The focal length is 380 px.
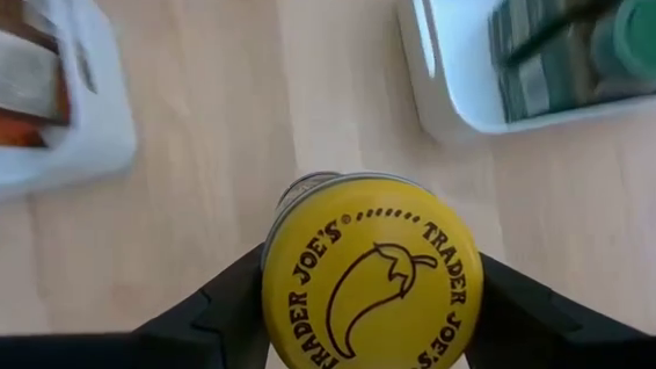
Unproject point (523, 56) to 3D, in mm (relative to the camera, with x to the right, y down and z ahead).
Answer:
(123, -80, 235)

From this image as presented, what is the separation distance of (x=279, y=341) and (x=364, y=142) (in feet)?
0.683

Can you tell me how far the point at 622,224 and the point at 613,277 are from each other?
0.039m

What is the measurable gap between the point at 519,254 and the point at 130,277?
27.7cm

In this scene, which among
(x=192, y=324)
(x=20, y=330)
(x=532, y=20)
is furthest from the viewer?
(x=20, y=330)

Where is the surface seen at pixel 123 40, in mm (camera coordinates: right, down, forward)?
(-148, -104, 272)

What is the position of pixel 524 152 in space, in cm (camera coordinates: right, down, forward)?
(14.3, -2.3, 27.2)

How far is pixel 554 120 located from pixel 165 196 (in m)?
0.246

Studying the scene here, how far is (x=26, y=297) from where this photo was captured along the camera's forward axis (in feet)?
0.846

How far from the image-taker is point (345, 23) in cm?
27.6

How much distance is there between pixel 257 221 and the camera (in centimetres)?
26.5

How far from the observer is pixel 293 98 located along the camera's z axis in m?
0.272

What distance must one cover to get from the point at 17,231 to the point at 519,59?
1.178 feet

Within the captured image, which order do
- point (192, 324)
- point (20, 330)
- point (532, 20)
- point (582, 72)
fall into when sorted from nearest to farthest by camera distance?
point (192, 324) < point (582, 72) < point (532, 20) < point (20, 330)

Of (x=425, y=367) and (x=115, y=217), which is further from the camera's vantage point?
(x=115, y=217)

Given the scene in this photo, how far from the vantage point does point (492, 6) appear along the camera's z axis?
0.900ft

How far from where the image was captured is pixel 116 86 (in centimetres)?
24.8

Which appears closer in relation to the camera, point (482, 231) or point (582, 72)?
point (582, 72)

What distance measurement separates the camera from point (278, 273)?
75 mm

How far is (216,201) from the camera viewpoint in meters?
0.266

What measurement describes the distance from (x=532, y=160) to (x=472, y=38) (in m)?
0.099

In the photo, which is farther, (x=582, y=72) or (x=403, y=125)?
(x=403, y=125)

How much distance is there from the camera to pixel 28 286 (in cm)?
25.8
